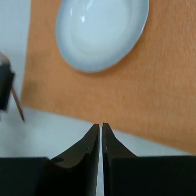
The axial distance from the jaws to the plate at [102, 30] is 21 cm.
